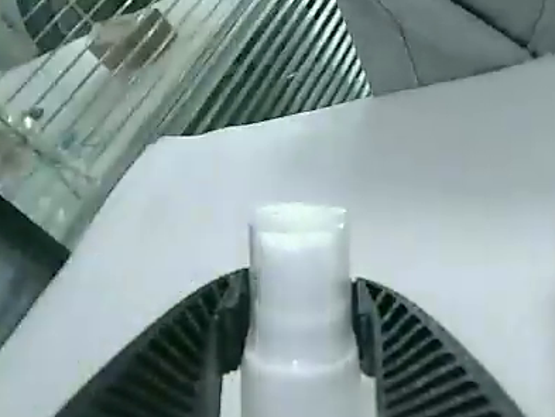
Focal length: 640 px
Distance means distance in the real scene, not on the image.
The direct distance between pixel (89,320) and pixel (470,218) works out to 37.2 cm.
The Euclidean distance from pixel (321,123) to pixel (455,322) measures 28.5 cm.
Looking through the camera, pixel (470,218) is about 41.1 cm away.
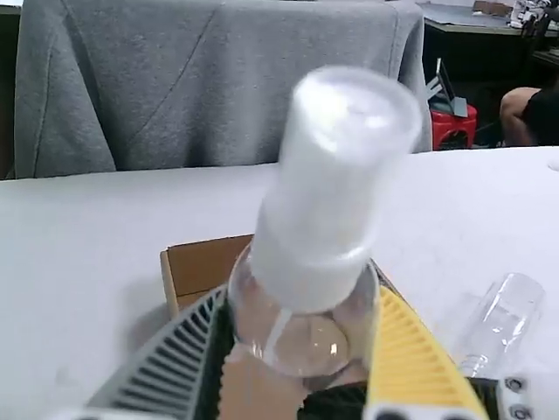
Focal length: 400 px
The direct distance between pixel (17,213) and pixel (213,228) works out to 16.7 cm.
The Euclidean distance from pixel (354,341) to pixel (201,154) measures 39.2 cm.
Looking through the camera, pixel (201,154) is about 46.4 cm away.
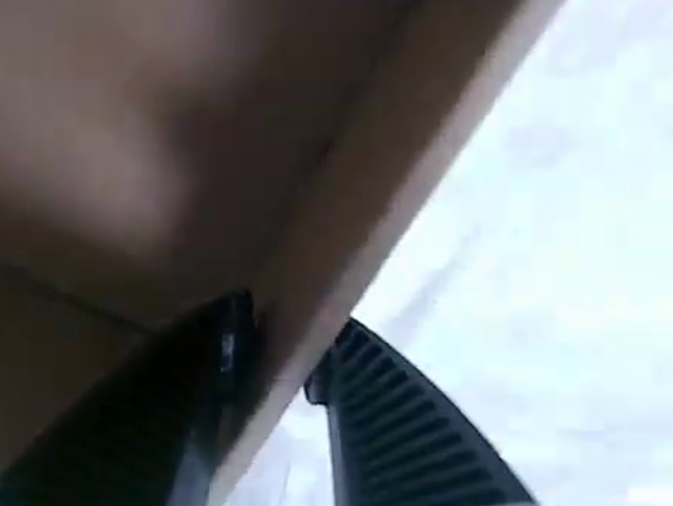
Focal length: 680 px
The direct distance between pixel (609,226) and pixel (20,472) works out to 13.2 cm.
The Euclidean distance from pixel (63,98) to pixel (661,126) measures 12.7 cm.
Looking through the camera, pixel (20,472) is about 8.5 cm away.
